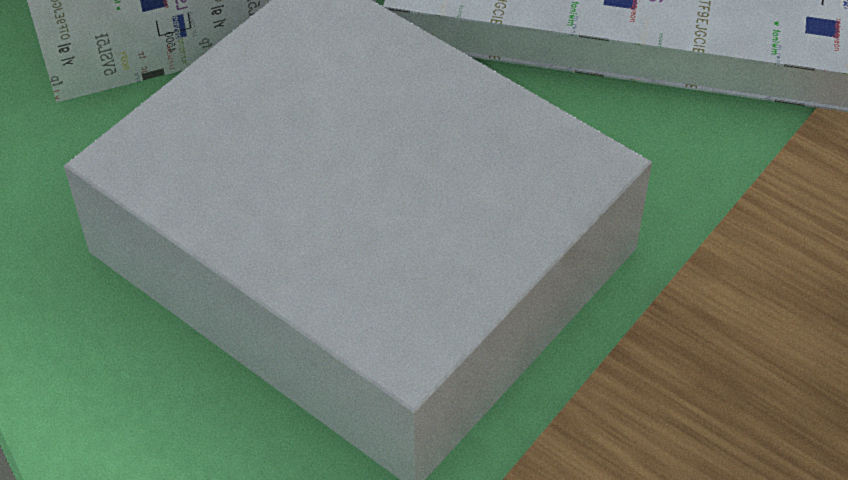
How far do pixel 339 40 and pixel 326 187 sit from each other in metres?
0.067

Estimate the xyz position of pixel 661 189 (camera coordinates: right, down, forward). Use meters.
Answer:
(0.087, -0.018, 0.549)

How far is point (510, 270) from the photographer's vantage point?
1.531ft

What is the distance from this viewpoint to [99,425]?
0.490 meters

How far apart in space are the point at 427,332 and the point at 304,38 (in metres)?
0.131

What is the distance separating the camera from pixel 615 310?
51.7 cm

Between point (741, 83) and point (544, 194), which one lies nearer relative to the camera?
point (544, 194)

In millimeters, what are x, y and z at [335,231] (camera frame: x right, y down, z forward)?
(-28, -3, 476)

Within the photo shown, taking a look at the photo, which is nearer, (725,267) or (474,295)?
(474,295)

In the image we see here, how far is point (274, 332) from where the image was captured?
467 mm

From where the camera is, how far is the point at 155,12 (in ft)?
1.830

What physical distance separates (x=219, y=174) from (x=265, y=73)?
0.047m

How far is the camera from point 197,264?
1.551ft

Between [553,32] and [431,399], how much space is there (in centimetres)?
18.3

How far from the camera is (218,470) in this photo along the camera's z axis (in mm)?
480

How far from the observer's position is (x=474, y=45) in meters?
0.584

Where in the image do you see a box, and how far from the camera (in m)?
(362, 219), 0.479 m

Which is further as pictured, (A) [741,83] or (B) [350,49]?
(A) [741,83]
